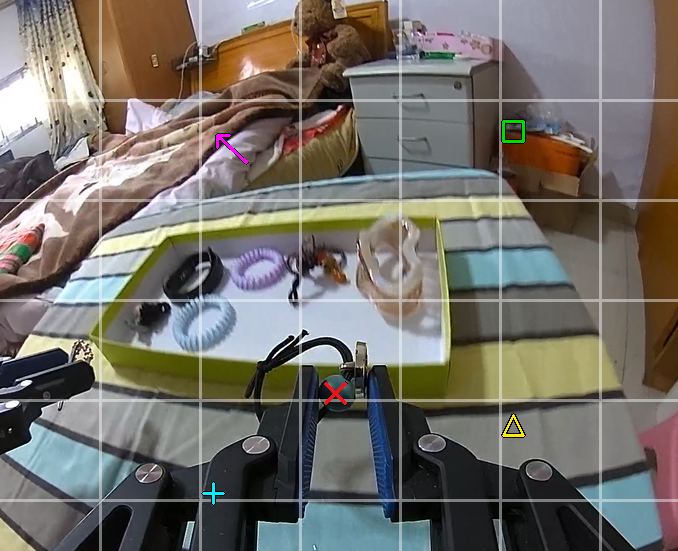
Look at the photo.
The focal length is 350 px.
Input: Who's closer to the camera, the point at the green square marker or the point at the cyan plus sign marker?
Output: point at the cyan plus sign marker
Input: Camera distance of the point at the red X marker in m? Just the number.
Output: 0.113
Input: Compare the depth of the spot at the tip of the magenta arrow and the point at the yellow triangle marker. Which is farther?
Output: spot at the tip of the magenta arrow
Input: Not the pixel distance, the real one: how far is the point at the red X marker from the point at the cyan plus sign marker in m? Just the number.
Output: 0.061
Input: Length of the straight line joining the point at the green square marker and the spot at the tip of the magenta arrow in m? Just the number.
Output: 0.953
